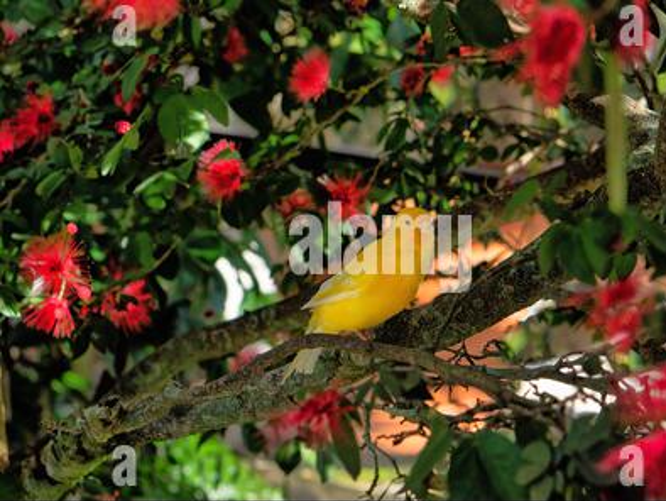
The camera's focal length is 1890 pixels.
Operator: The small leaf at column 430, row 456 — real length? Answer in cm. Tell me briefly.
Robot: I'd guess 4.4 centimetres.
